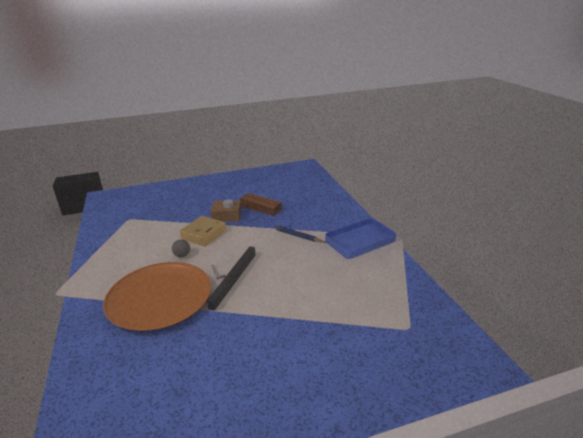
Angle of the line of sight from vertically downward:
60 degrees
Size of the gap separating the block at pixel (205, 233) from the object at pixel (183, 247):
31 millimeters
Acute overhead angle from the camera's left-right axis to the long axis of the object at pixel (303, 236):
31 degrees
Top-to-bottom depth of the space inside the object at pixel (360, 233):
16 millimeters
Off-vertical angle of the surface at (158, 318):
90 degrees
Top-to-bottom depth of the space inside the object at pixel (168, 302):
12 millimeters
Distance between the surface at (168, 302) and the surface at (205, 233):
219 millimeters
